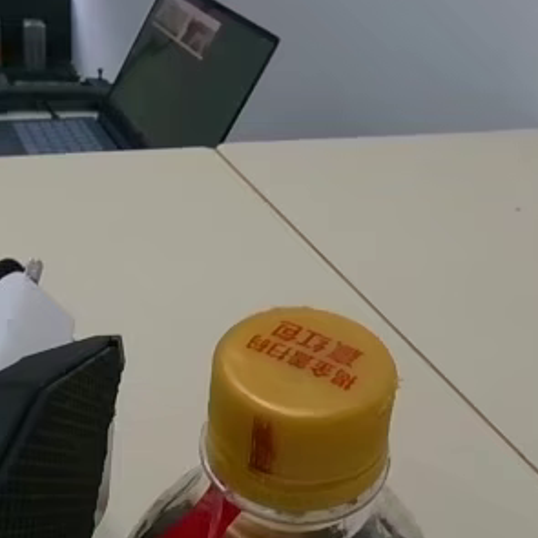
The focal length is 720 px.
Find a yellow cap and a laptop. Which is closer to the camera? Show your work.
Yellow cap: at (300, 383), depth ≈ 9.9 cm
Laptop: at (196, 66), depth ≈ 91.1 cm
Depths: 9.9 < 91.1
Closer: yellow cap
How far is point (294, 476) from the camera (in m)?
0.10
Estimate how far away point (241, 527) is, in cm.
11.1
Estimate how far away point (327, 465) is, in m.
0.10
